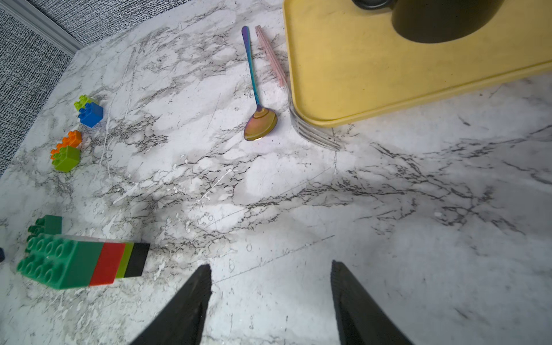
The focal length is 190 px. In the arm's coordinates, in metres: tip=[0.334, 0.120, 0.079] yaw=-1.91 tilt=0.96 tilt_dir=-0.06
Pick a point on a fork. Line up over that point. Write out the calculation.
Fork: at (305, 130)
Where the gripper would land: (302, 273)
Error right in the image ≈ 0.015 m
Error up in the image ≈ 0.113 m
Image right, in the arm's axes = (cos(yaw), sin(yaw)) = (cos(-1.91), sin(-1.91)) = (-0.333, -0.943)
Image up, in the arm's axes = (-sin(yaw), cos(yaw)) = (0.943, -0.333)
Move = error right · image right + error up · image up = 0.015 · (-0.333, -0.943) + 0.113 · (0.943, -0.333) = (0.102, -0.052) m
Goal = tip + move = (0.334, 0.120) + (0.102, -0.052) = (0.436, 0.068) m
Distance to move = √(0.102² + (-0.052)²) = 0.114 m
Lined up before the move (within 0.02 m)? 0.114 ≥ 0.02, so no
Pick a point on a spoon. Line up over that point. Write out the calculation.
Spoon: at (261, 124)
Where the gripper would land: (302, 273)
Error right in the image ≈ -0.030 m
Error up in the image ≈ 0.130 m
Image right, in the arm's axes = (cos(yaw), sin(yaw)) = (cos(-1.91), sin(-1.91)) = (-0.333, -0.943)
Image up, in the arm's axes = (-sin(yaw), cos(yaw)) = (0.943, -0.333)
Move = error right · image right + error up · image up = -0.030 · (-0.333, -0.943) + 0.130 · (0.943, -0.333) = (0.133, -0.015) m
Goal = tip + move = (0.334, 0.120) + (0.133, -0.015) = (0.467, 0.105) m
Distance to move = √(0.133² + (-0.015)²) = 0.134 m
Lined up before the move (within 0.02 m)? 0.134 ≥ 0.02, so no
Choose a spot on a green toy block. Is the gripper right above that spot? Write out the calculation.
Green toy block: at (66, 161)
Where the gripper would land: (302, 273)
Error right in the image ≈ -0.413 m
Error up in the image ≈ 0.158 m
Image right, in the arm's axes = (cos(yaw), sin(yaw)) = (cos(-1.91), sin(-1.91)) = (-0.333, -0.943)
Image up, in the arm's axes = (-sin(yaw), cos(yaw)) = (0.943, -0.333)
Move = error right · image right + error up · image up = -0.413 · (-0.333, -0.943) + 0.158 · (0.943, -0.333) = (0.287, 0.337) m
Goal = tip + move = (0.334, 0.120) + (0.287, 0.337) = (0.621, 0.457) m
Distance to move = √(0.287² + 0.337²) = 0.443 m
Lined up (within 0.02 m)? 0.443 ≥ 0.02, so no
